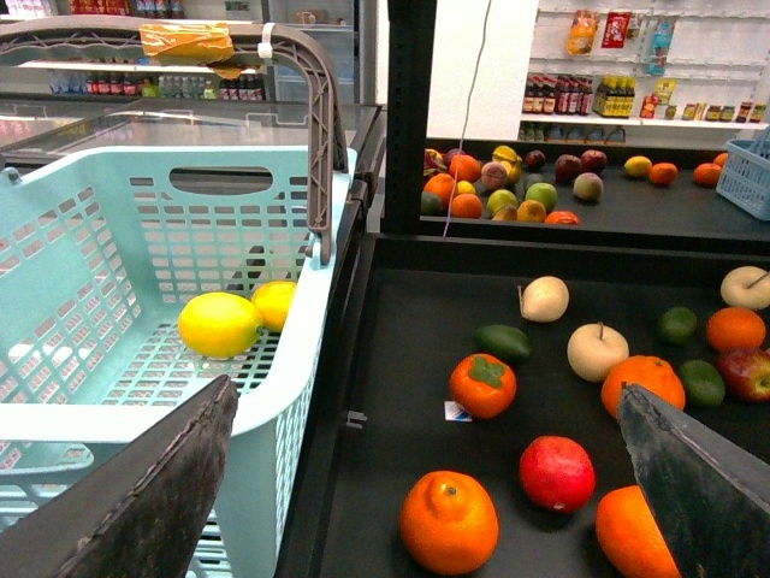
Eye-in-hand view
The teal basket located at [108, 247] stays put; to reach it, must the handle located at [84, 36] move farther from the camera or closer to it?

farther

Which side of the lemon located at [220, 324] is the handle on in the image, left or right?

left

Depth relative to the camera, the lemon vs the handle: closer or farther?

farther

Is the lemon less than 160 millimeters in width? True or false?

true

